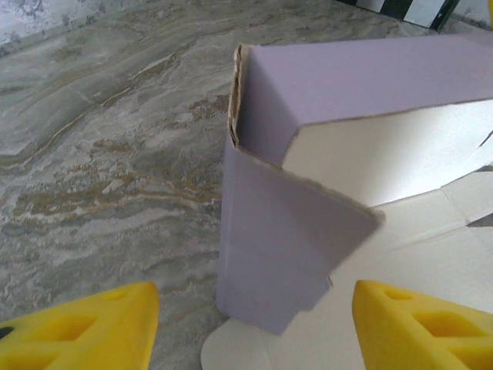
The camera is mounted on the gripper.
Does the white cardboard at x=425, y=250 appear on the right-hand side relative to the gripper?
yes
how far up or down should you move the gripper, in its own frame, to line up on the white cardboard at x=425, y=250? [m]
0.069m down
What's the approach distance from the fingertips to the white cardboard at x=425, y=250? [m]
0.113m
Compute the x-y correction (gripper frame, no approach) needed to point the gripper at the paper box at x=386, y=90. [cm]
4.0cm right / 5.8cm up
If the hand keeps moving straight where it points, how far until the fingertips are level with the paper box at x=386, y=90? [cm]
2.6cm
